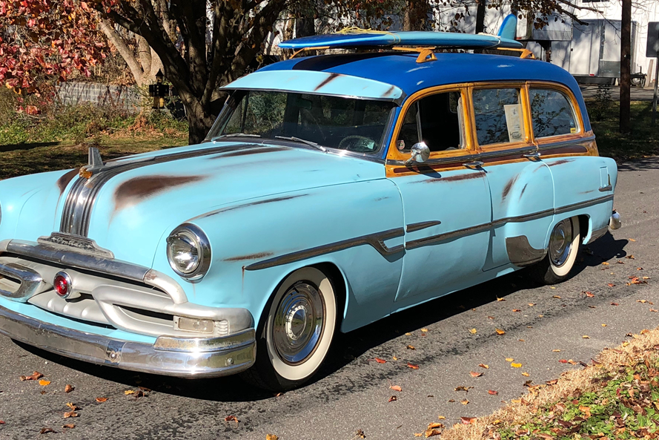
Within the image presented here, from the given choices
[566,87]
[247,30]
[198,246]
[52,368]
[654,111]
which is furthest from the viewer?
[654,111]

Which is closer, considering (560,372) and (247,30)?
(560,372)

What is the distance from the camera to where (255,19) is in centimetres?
1105

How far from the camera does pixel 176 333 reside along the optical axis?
406 cm

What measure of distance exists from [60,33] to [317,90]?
13.0 feet

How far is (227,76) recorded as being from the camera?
1161cm

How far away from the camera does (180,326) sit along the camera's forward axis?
160 inches

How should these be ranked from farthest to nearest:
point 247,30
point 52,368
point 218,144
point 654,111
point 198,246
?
point 654,111 → point 247,30 → point 218,144 → point 52,368 → point 198,246

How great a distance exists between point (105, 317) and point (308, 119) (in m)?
2.14

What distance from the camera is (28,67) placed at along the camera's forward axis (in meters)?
7.91

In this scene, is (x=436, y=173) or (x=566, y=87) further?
(x=566, y=87)

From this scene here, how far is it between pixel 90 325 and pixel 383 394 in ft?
5.49

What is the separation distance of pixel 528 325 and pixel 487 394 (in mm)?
1415

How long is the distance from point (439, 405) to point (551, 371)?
37.8 inches

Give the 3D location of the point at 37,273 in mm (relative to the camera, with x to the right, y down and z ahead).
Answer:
(-1618, 296, 4466)

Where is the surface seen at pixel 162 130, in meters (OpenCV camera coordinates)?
(-3.68, -1.98, 17.83)

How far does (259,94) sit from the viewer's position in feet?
19.7

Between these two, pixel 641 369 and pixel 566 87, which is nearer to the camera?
pixel 641 369

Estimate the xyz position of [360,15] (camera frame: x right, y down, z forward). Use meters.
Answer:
(0.52, -3.39, 13.43)

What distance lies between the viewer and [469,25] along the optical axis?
35.7 m

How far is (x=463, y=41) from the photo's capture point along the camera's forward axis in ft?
21.9

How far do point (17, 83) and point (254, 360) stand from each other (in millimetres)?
4962

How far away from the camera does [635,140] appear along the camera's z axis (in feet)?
61.1
